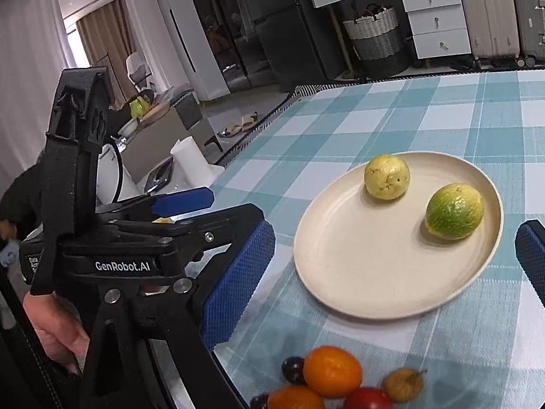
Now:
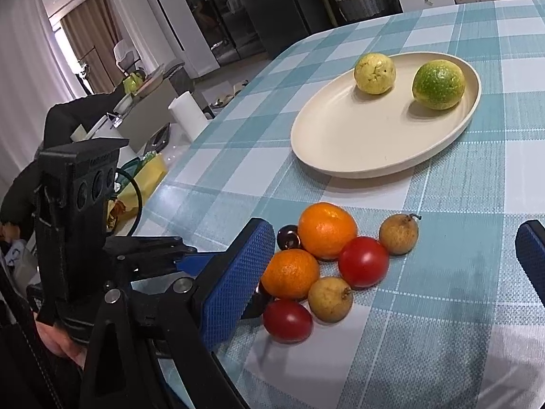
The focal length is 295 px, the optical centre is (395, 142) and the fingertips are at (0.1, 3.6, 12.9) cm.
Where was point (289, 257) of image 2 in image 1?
[294, 395]
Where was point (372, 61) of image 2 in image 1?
[384, 168]
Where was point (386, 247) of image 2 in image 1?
[390, 398]
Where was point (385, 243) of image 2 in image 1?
[390, 395]
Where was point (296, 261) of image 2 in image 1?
[301, 401]
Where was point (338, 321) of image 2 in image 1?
out of view
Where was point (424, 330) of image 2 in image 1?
out of view
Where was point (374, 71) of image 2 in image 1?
[386, 180]
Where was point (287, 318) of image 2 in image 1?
out of view
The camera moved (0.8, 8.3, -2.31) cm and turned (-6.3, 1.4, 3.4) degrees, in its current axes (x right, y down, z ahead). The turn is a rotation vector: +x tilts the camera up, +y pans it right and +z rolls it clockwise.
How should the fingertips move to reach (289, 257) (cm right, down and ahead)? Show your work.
Match in image 1: (294, 395)
Lens distortion: too large to triangulate
Depth by eye ≈ 16.5 cm
Right of the camera ≈ -6.6 cm
Down from the camera ≈ 7.1 cm
Offset = (right, down, depth) - fingertips = (-6.6, 7.1, 16.5) - (0.1, 3.6, 12.9) = (-6.7, 3.5, 3.6) cm
Between the fingers? no
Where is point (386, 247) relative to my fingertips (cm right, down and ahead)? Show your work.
Match in image 1: (390, 398)
Lens distortion: too large to triangulate
Depth by eye ≈ 17.6 cm
Right of the camera ≈ -0.6 cm
Down from the camera ≈ 6.5 cm
Offset = (right, down, depth) - fingertips = (-0.6, 6.5, 17.6) - (0.1, 3.6, 12.9) = (-0.7, 2.9, 4.7) cm
Between the fingers? no
